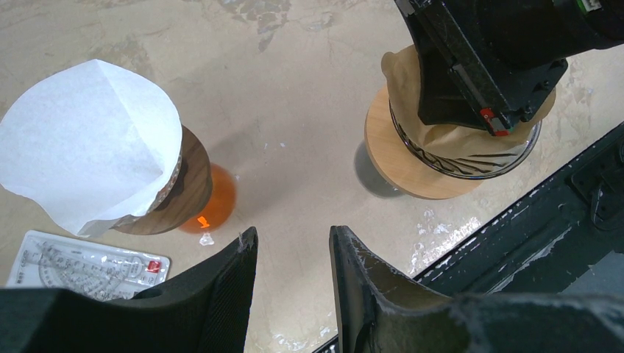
Input: Estimate the camera's range to the white paper filter at (x=88, y=140).
Output: 8.2 inches
Input: How far off is the spot at (x=209, y=287) from whoever took this picture?
Output: 3.2 inches
Input: How far does the spot at (x=357, y=68) lie from the point of view of this shot?
Output: 17.4 inches
Input: Distance from the white paper filter at (x=88, y=140) to the spot at (x=107, y=16)?
Output: 13.5 inches
Input: At what distance from the camera does the spot at (x=107, y=16) appear?
Output: 17.4 inches
Input: how far away is the spot at (x=357, y=135) from the camera in this shot
Output: 16.6 inches
Input: Estimate how far from the lens the spot at (x=497, y=157) is.
Output: 8.1 inches
Input: Next, the distance between the spot at (x=385, y=126) and the spot at (x=160, y=123).
Output: 6.9 inches
